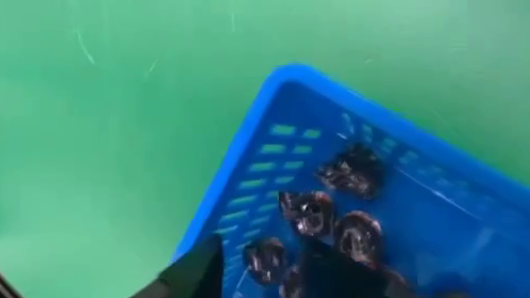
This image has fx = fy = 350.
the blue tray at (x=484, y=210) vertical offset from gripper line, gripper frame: 0.007 meters up
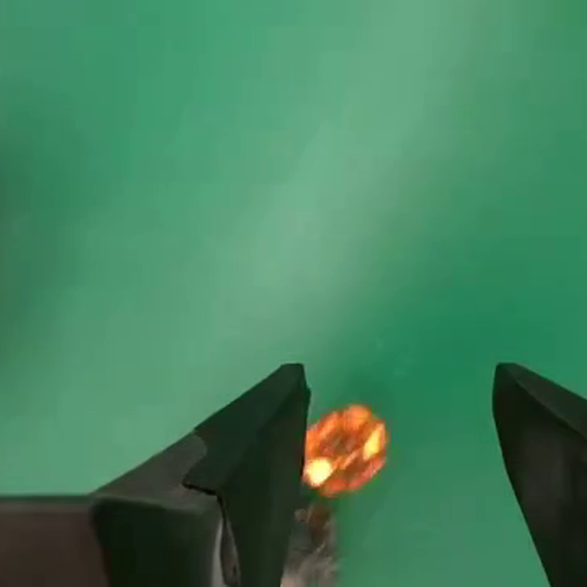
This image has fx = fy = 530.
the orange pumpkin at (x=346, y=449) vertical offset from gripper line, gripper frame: 0.033 meters down
